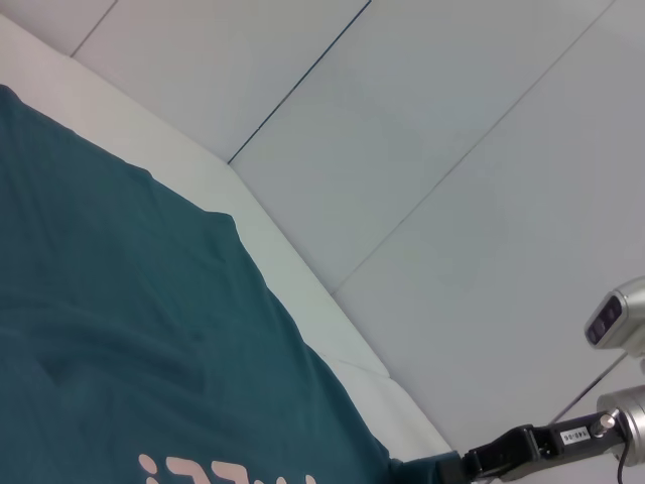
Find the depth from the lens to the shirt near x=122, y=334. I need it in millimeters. Approximately 409 mm.
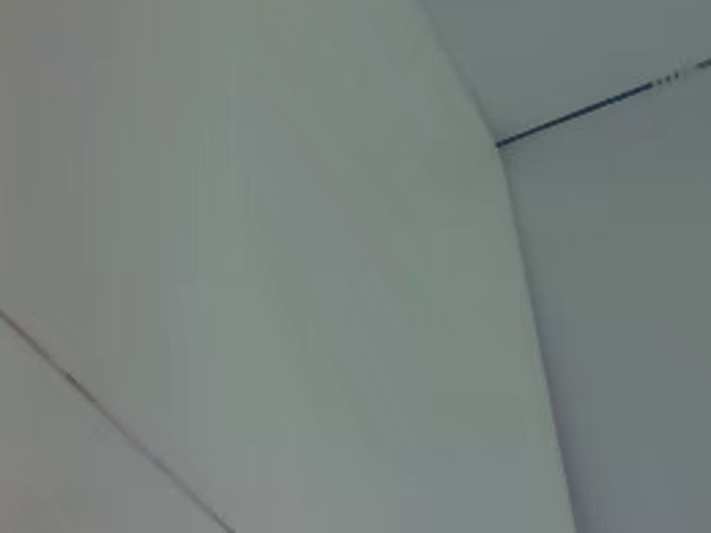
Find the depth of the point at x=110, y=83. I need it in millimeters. Approximately 559 mm.
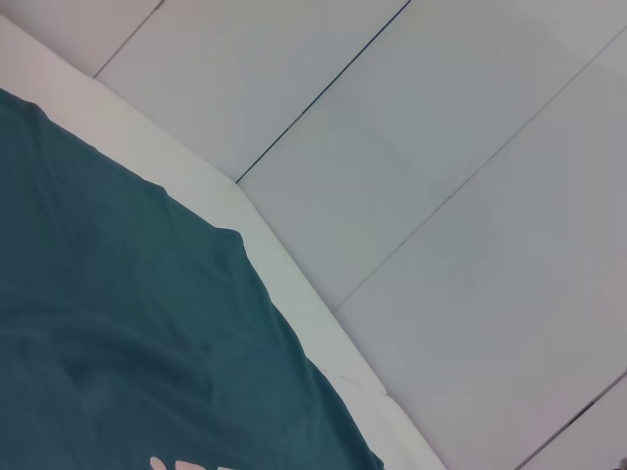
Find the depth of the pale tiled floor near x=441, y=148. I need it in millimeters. Approximately 1029 mm.
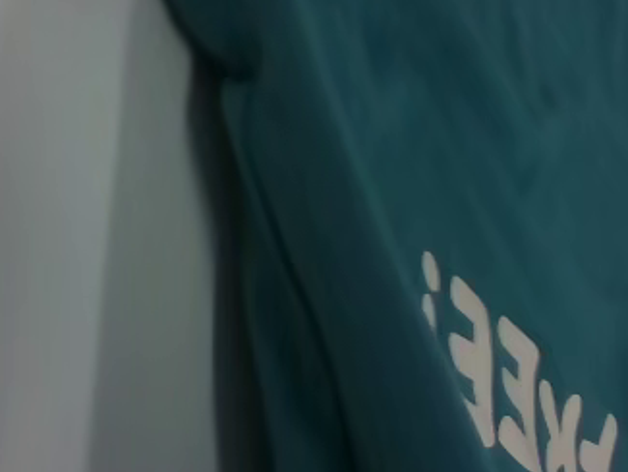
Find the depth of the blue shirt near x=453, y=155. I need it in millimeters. Approximately 408 mm.
